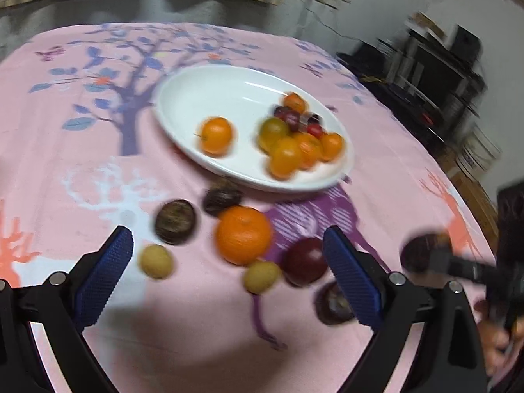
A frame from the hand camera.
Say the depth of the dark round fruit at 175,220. 17.9 centimeters
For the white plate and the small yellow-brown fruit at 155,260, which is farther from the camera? the white plate
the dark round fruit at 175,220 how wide 3.1 centimeters
